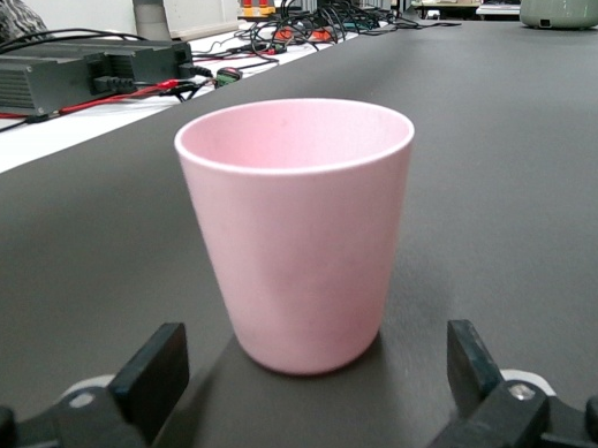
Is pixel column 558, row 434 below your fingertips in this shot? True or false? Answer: True
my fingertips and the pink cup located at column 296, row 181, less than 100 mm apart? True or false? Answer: True
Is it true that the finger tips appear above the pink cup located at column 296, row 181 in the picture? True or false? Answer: False
